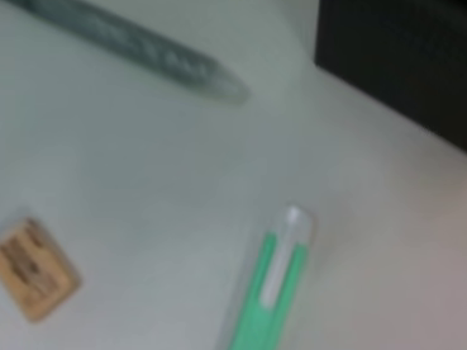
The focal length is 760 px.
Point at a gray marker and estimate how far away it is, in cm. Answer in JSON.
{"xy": [105, 31], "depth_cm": 30.5}
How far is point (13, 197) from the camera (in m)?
0.30
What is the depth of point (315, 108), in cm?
29.3
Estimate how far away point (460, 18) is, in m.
0.19
